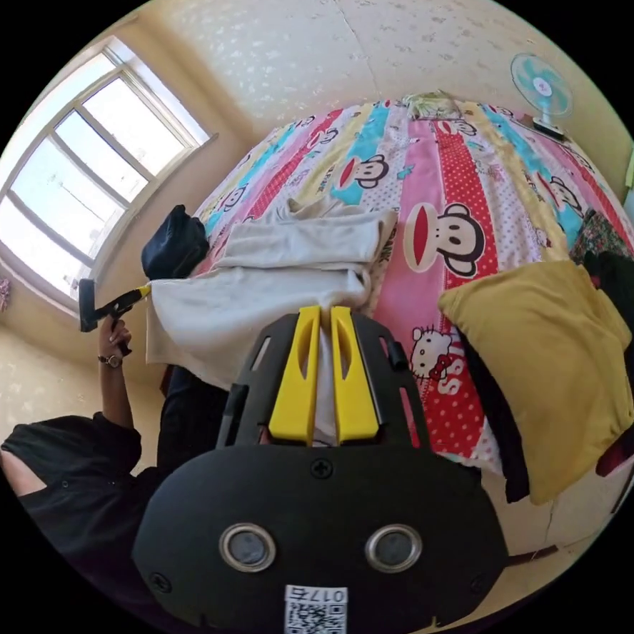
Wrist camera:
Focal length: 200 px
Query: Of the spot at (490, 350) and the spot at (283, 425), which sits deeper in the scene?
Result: The spot at (490, 350).
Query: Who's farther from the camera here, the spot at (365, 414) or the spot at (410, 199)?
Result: The spot at (410, 199).
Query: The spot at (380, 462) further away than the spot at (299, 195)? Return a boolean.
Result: False
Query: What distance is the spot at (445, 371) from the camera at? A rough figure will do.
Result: 242 millimeters.
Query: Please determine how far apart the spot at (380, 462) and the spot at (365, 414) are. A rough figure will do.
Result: 20 millimeters.
